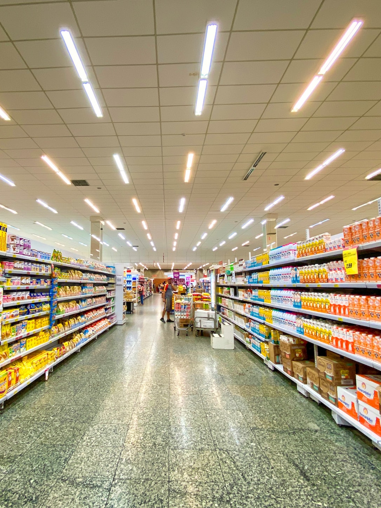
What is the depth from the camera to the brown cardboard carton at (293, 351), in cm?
345.9
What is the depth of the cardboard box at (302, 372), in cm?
317.6
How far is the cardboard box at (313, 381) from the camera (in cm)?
289.8
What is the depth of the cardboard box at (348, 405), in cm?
234.0
